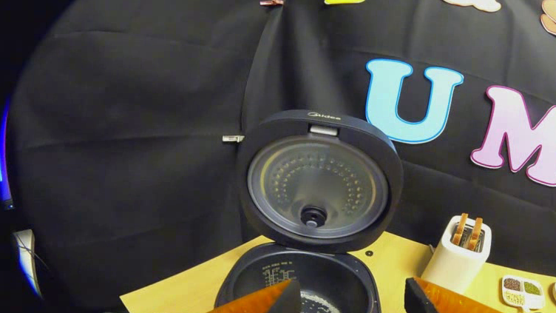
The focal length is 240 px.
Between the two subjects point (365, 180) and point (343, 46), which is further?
point (343, 46)

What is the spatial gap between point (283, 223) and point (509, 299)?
61.0 cm

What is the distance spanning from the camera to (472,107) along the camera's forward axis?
53.5cm

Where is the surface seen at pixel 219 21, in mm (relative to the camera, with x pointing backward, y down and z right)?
(-808, -613, -291)

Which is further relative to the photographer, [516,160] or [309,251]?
[516,160]

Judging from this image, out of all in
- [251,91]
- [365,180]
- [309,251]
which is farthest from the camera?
[251,91]

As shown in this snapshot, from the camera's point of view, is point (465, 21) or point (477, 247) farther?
point (465, 21)

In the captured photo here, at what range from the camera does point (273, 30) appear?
97.0 centimetres

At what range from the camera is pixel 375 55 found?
729mm

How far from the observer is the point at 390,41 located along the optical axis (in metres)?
0.688

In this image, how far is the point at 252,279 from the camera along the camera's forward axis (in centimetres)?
34.3

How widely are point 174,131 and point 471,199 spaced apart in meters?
1.062

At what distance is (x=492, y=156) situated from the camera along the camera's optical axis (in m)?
0.499

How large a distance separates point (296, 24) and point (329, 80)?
1.195ft

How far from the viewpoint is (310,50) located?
88.5cm

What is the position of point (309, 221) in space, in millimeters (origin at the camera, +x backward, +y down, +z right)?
(-353, 114, 46)

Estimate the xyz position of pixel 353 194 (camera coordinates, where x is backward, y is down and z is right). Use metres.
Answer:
(-0.317, 0.061, 0.106)

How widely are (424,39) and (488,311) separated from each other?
87.5 centimetres

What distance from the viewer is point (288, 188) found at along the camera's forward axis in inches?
13.82

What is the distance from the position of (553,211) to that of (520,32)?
2.421 feet

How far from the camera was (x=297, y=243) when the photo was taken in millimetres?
376

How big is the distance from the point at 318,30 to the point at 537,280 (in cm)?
133.9

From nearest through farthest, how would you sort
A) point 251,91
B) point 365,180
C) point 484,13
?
point 365,180, point 484,13, point 251,91
